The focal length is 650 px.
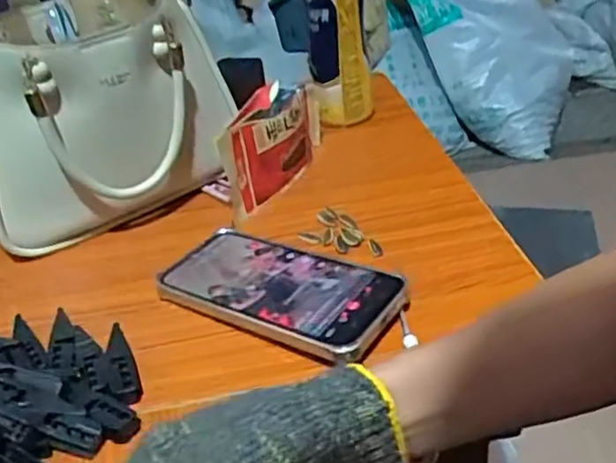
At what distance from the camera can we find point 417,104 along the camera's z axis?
5.758 ft

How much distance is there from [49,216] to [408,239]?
0.923 ft

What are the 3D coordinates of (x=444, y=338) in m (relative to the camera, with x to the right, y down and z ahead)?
(0.064, 0.050, 0.307)

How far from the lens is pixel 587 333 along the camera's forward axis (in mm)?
317

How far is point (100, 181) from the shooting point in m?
0.497

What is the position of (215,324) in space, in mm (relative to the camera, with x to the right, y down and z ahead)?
(-61, 62, 433)

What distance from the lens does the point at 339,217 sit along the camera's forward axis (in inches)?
20.85

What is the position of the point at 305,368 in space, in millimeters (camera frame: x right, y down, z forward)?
(-1, 82, 394)

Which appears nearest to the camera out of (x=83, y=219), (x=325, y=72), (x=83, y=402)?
(x=83, y=402)

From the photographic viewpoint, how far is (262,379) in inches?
15.58

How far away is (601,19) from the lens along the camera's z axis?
200.6cm

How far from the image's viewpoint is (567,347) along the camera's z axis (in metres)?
0.313

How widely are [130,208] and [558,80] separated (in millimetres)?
1552

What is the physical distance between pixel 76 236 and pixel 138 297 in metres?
0.099

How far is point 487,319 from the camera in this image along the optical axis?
315mm

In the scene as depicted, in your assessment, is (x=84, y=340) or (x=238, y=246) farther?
(x=238, y=246)

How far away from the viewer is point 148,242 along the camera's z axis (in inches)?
20.78

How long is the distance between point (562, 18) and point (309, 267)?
1800 mm

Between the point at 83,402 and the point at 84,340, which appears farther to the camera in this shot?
the point at 84,340

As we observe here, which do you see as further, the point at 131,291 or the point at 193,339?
the point at 131,291

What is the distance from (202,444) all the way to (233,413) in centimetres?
1.7

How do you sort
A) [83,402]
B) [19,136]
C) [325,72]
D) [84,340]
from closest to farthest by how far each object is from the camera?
[83,402] → [84,340] → [19,136] → [325,72]

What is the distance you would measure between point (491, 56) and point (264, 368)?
1.490 meters
